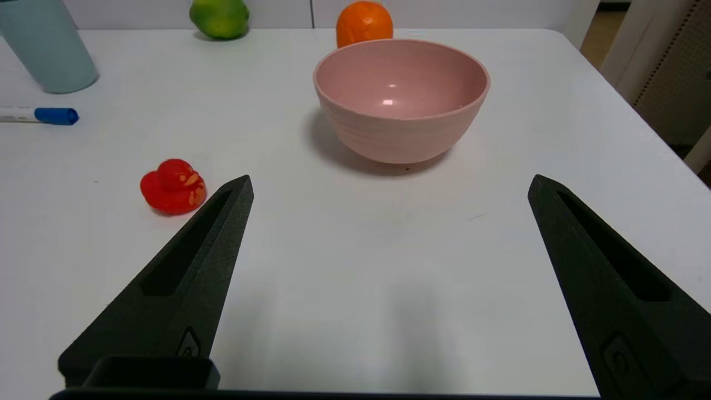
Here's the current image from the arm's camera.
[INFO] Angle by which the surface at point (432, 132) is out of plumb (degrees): 14
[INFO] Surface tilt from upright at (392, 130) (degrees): 13
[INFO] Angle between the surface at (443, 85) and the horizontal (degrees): 72
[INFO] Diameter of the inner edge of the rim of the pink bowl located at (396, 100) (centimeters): 14.3
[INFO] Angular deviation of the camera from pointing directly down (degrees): 45
